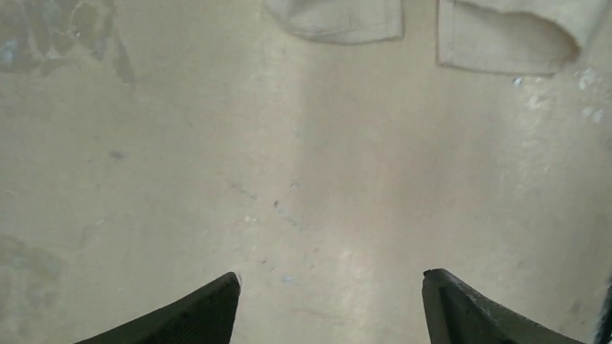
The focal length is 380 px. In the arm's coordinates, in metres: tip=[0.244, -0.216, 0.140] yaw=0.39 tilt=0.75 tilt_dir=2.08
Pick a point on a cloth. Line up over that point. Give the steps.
Cloth: at (506, 35)
Going straight down, the gripper lands at: (364, 233)
Gap right in the image ≈ 0.093 m
Gap up in the image ≈ 0.134 m
Image right, in the arm's axes = (cos(yaw), sin(yaw)) = (cos(0.39), sin(0.39)) = (0.925, 0.380)
Image up, in the arm's axes = (-sin(yaw), cos(yaw)) = (-0.380, 0.925)
Move = gap right × image right + gap up × image up = 0.093 × (0.925, 0.380) + 0.134 × (-0.380, 0.925) = (0.035, 0.159) m
Target = tip + move = (0.244, -0.216) + (0.035, 0.159) = (0.279, -0.057) m
Length of the move = √(0.035² + 0.159²) = 0.163 m
Lined up before moving (within 0.02 m)? 0.163 ≥ 0.02, so no
